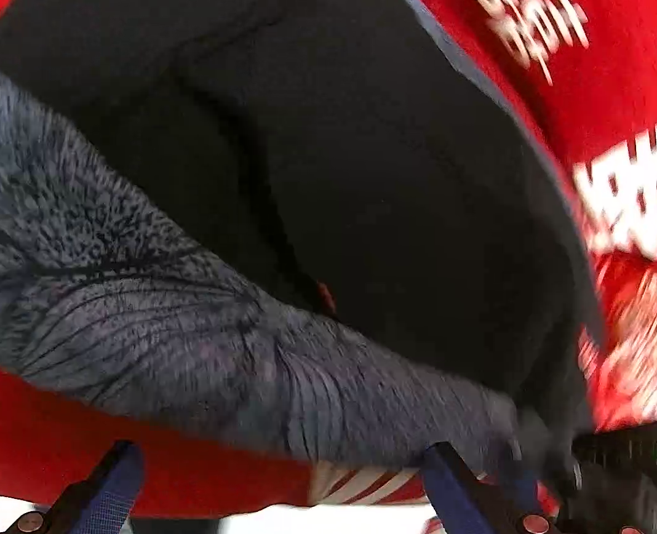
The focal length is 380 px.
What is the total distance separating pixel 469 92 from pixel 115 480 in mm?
357

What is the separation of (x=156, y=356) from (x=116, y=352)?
1.1 centimetres

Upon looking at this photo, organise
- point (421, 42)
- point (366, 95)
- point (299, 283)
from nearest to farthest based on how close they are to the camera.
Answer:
point (299, 283) → point (366, 95) → point (421, 42)

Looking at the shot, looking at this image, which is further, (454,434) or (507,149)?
(507,149)

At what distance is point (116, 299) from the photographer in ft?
0.29

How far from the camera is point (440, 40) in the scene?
0.29 meters

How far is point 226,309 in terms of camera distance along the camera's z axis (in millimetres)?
111

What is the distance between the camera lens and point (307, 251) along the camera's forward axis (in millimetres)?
141

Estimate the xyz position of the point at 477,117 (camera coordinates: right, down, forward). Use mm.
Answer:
(129, -131, 290)

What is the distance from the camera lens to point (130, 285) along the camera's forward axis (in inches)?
3.66

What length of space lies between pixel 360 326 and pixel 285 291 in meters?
0.04

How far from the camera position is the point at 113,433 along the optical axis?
0.09m

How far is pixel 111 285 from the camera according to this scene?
8.9cm

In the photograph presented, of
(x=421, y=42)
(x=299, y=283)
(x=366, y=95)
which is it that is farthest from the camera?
(x=421, y=42)

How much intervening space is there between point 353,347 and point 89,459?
102 mm

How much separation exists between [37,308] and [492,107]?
386mm

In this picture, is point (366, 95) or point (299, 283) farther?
point (366, 95)

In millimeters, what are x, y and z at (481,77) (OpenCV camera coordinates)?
(163, -205, 340)

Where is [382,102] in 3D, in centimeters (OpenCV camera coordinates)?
(3.1, -9.0, 19.1)

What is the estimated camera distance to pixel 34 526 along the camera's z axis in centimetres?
4.8

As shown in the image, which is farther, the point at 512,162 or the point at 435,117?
the point at 512,162

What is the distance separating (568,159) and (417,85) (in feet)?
1.46

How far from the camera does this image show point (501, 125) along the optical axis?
329 mm
